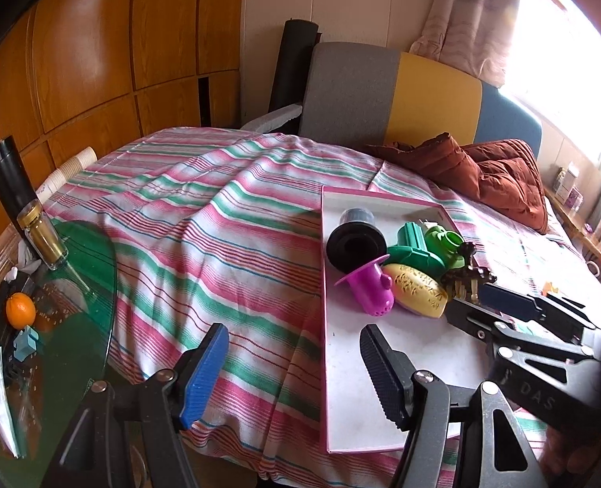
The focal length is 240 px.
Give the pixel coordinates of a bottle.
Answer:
[43, 236]

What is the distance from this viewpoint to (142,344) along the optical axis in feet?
0.522

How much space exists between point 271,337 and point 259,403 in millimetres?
57

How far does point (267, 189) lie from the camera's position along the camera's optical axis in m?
0.365

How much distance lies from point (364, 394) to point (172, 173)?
0.440 meters

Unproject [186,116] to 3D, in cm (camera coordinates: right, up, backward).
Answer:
(-51.4, 60.0, -92.2)

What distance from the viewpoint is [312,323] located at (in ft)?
0.643

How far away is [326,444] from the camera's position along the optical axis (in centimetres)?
10.4

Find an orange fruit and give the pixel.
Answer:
[20,311]

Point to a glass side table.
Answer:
[94,287]

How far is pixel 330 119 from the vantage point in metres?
0.951

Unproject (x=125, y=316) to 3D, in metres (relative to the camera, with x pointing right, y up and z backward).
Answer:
(-0.170, -0.067, -0.182)

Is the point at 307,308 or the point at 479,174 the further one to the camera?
the point at 479,174

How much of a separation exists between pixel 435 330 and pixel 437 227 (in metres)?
0.129

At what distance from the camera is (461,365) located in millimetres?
169

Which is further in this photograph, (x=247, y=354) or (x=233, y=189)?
(x=233, y=189)

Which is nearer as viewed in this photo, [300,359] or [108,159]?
[300,359]

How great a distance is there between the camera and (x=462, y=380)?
6.19 inches

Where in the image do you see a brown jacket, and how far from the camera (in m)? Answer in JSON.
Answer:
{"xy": [493, 176], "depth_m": 0.424}

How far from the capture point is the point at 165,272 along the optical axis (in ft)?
0.746

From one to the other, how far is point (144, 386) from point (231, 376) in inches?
4.36
